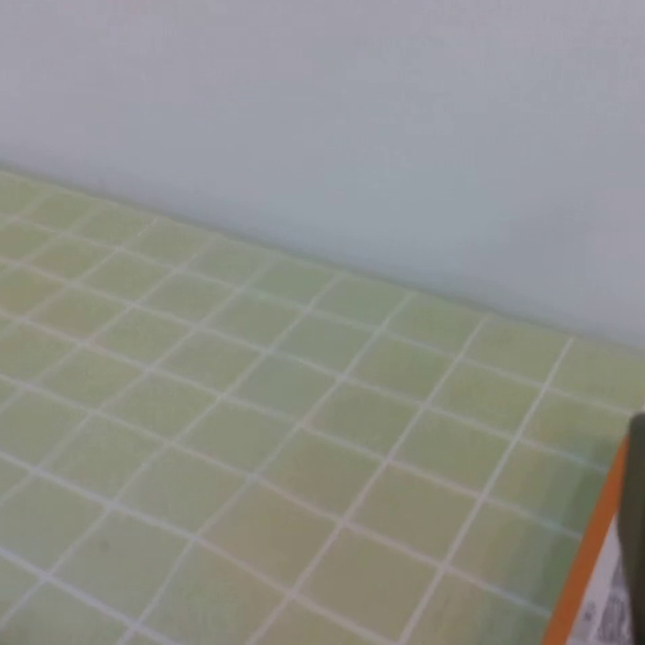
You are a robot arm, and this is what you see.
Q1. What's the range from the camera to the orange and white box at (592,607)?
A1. In this image, the depth of the orange and white box at (592,607) is roughly 30.0 centimetres.

